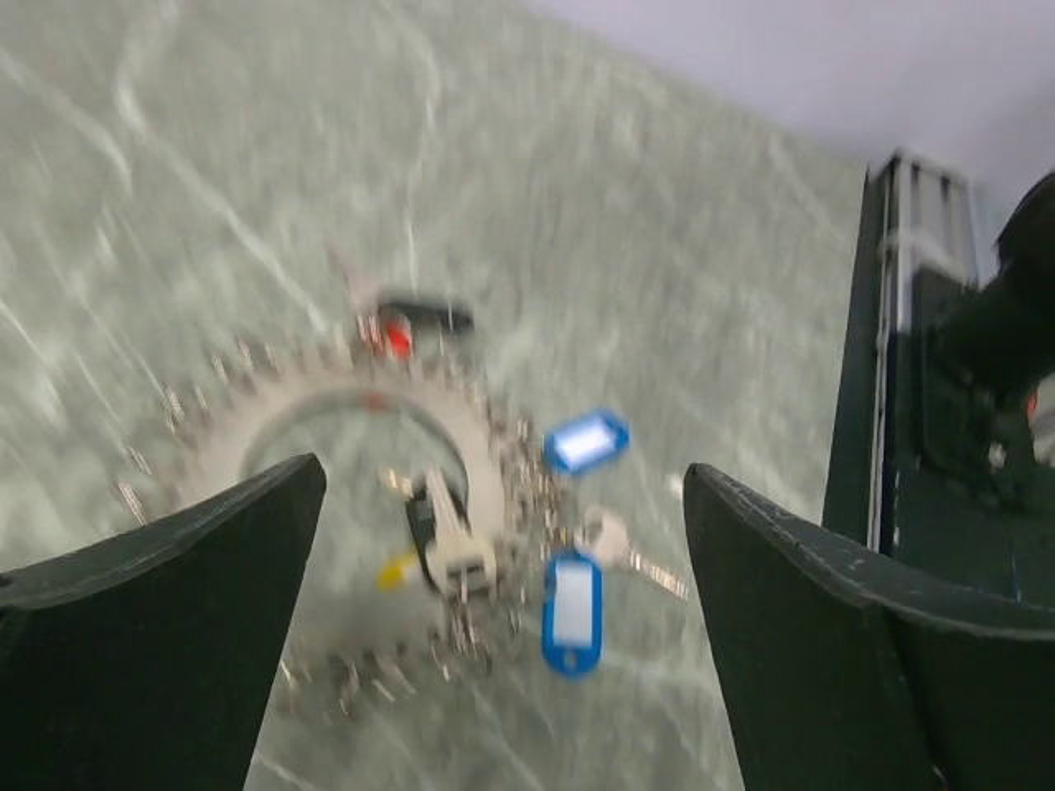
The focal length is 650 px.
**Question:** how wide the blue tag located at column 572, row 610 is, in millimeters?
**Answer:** 23 mm

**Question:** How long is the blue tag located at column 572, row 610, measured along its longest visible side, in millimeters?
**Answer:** 49 mm

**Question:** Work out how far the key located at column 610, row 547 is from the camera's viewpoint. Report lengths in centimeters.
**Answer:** 26.9 cm

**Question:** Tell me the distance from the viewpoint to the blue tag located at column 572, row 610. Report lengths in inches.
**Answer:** 9.7 in

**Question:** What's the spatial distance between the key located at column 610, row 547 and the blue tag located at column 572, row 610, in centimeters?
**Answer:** 3.5 cm

